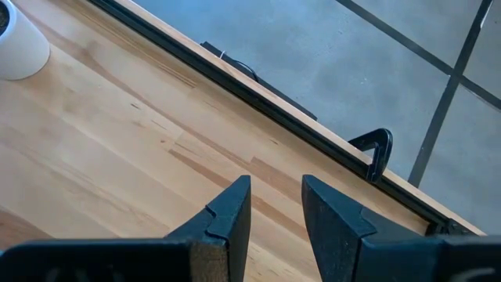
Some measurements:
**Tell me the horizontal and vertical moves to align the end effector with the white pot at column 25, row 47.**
left by 33.4 cm, up by 5.5 cm

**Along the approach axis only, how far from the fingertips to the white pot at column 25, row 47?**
28.0 cm

